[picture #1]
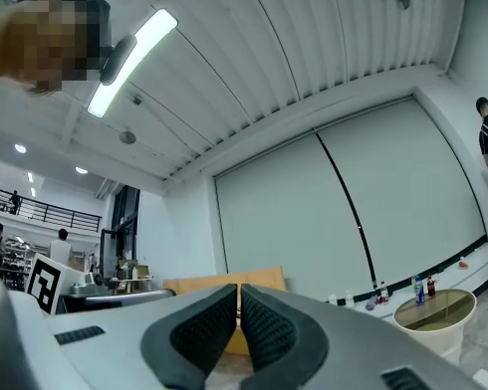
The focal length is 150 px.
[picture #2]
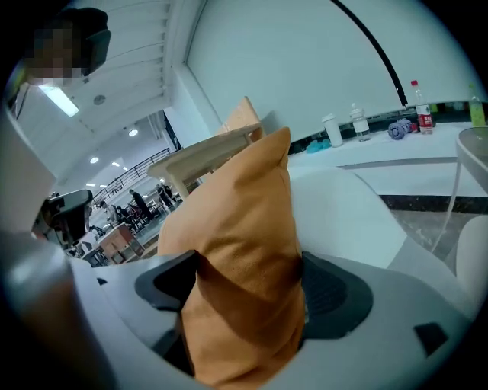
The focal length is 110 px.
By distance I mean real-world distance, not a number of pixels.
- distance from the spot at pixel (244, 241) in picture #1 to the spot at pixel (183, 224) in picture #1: 1.1 m
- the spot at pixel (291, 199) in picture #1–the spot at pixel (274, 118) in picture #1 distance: 1.1 m
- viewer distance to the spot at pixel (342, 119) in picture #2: 0.5 m
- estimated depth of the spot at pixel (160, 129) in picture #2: 5.5 m
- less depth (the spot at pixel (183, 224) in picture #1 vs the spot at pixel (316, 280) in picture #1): the spot at pixel (316, 280) in picture #1
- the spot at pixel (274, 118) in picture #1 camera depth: 2.0 m
